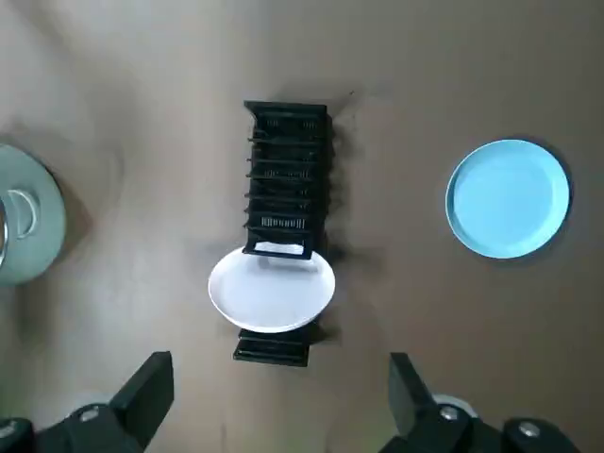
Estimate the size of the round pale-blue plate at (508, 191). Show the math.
Real size ~ 18.5 cm
Edge pixels: (445, 199), (569, 199)
Apparent size = 569 - 445 = 124 px
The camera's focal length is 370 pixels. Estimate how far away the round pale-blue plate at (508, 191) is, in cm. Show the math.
Distance = focal length * real size / apparent size = 370 * 18.5 / 124 = 55.2 cm
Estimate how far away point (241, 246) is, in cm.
63.6
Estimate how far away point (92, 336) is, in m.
0.69
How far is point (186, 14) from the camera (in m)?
0.59
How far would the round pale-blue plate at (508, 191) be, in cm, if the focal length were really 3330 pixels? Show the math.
Distance = focal length * real size / apparent size = 3330 * 18.5 / 124 = 496.8 cm
